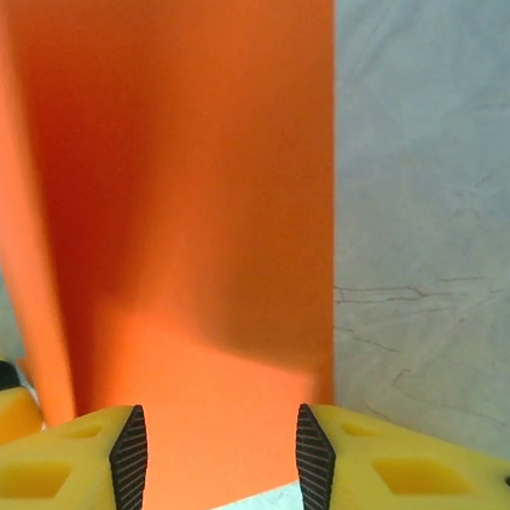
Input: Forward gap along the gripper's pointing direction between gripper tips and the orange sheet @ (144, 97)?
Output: Approximately 2.4 centimetres.
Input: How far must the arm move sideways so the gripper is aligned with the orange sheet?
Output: 1.4 centimetres to the left to line up with the orange sheet.
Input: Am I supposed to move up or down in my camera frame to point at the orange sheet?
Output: Should be up.
